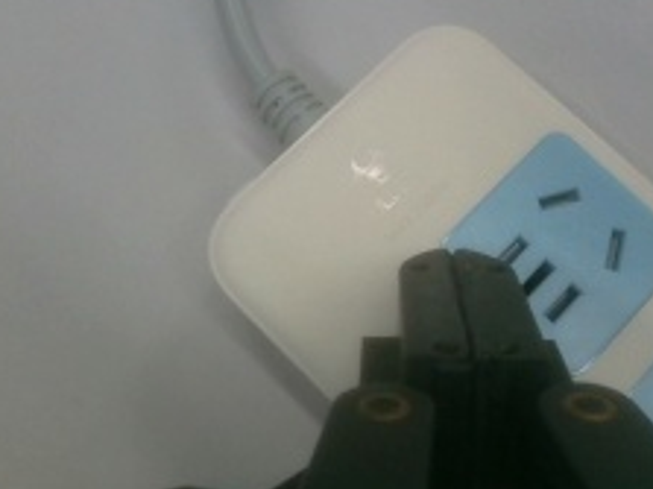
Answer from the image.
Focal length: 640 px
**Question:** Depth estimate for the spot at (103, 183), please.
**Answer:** It's about 15.4 centimeters away.

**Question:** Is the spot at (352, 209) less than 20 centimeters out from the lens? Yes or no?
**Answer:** Yes.

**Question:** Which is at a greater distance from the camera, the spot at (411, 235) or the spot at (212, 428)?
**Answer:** The spot at (212, 428) is farther.

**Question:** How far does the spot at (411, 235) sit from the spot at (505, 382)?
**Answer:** They're about 4.6 centimeters apart.

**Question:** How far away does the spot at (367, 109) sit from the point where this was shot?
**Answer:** The camera is 12.3 centimeters from the spot at (367, 109).

